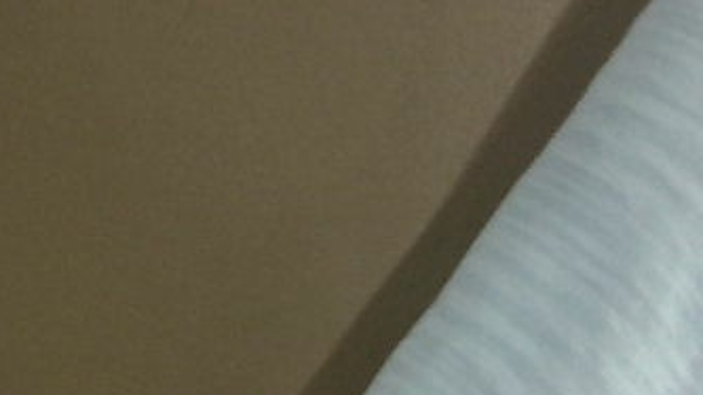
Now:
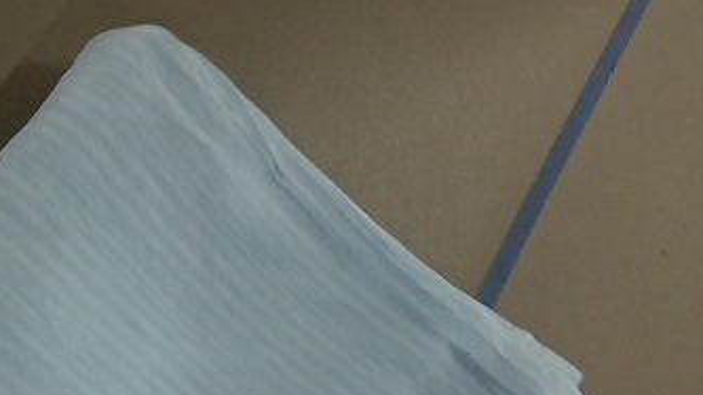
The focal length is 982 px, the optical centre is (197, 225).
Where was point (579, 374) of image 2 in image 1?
out of view
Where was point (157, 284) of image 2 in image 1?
out of view
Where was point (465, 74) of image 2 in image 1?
out of view
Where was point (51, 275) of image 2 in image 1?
out of view
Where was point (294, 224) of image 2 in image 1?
out of view
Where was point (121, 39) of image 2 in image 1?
out of view
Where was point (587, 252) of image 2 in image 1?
out of view
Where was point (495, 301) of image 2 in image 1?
out of view
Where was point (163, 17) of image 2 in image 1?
out of view
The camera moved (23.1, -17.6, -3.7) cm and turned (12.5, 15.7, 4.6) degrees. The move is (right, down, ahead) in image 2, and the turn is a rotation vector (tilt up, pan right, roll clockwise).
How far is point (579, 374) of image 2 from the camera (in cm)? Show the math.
Same point in image 1: out of view, so can't triangulate
Depth ≈ 42.0 cm
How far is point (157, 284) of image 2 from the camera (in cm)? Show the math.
Same point in image 1: out of view, so can't triangulate
Depth ≈ 33.6 cm
